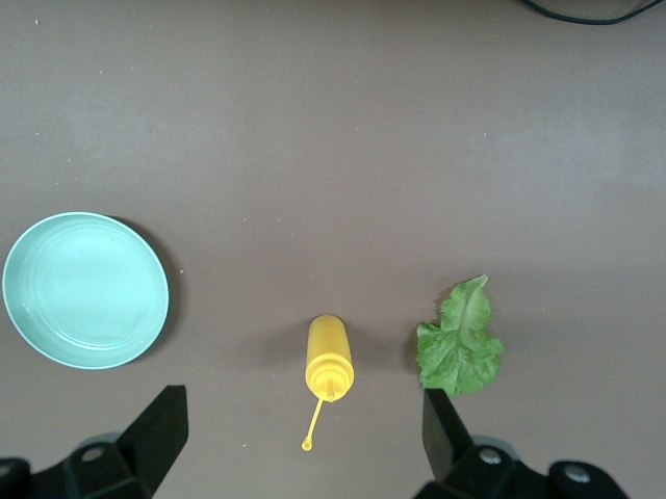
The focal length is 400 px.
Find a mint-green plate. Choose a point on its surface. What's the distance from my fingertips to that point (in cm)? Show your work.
Where the fingertips would meet: pixel (309, 397), depth ≈ 16.4 cm
Mint-green plate: pixel (86, 290), depth ≈ 50.8 cm
Ahead = object depth − fingertip depth = 50.8 − 16.4 = 34.4 cm
Right of the fingertips ≈ -30.5 cm
Down from the fingertips ≈ -1.0 cm
Straight-line distance = √(ahead² + right² + down²) = √(34.4² + (-30.5)² + (-1.0)²) = 46.0 cm
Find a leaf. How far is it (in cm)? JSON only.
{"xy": [459, 353], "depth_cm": 53.1}
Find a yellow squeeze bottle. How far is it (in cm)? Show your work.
Location: (329, 371)
Edge pixels: (306, 382), (351, 384)
Size in pixels = √((351 − 306)² + (384 − 382)²) = 45 px
Real size ≈ 4.4 cm
Distance = focal length × real size ÷ size in pixels = 400 × 4.4 ÷ 45 = 39.1 cm
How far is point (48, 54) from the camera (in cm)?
46.8
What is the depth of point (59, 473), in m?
0.10
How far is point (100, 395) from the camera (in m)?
0.54
